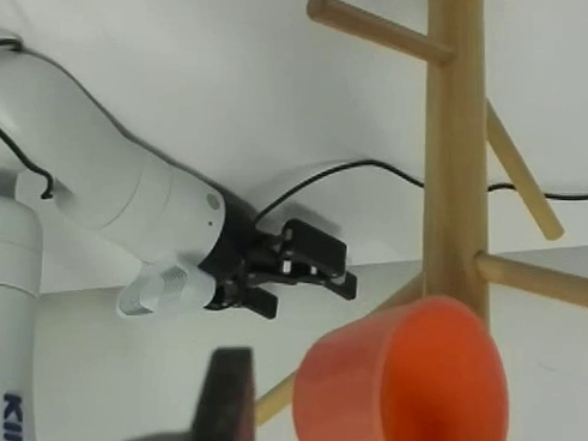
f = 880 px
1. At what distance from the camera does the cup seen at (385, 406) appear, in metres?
around 0.233 metres
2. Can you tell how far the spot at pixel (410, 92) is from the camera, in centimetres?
around 58.9 centimetres
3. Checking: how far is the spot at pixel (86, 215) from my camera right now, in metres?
around 0.624 metres
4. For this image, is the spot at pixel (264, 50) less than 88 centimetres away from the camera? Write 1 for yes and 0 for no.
1
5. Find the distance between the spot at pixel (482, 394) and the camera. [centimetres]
around 26.2 centimetres
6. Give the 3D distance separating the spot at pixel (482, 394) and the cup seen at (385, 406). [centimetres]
around 4.3 centimetres
